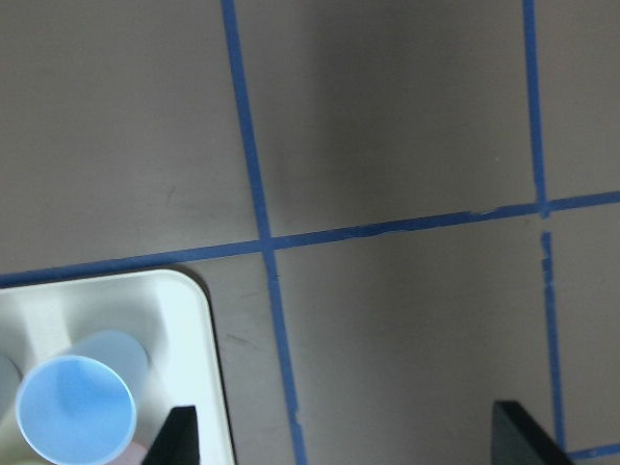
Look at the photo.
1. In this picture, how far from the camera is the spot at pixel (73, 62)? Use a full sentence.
From where the picture was taken, the spot at pixel (73, 62) is about 36.9 cm away.
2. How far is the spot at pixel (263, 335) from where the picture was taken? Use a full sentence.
Looking through the camera, the spot at pixel (263, 335) is about 41.1 cm away.
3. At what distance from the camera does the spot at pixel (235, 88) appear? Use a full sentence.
The distance from the camera to the spot at pixel (235, 88) comes out to 38.3 cm.
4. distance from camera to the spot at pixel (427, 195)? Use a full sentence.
From the lens, the spot at pixel (427, 195) is about 40.9 cm away.
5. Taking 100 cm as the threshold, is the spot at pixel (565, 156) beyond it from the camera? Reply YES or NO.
NO
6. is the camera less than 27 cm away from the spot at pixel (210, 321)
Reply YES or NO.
NO
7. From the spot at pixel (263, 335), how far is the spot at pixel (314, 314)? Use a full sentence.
The 3D distance between the spot at pixel (263, 335) and the spot at pixel (314, 314) comes to 4.7 cm.
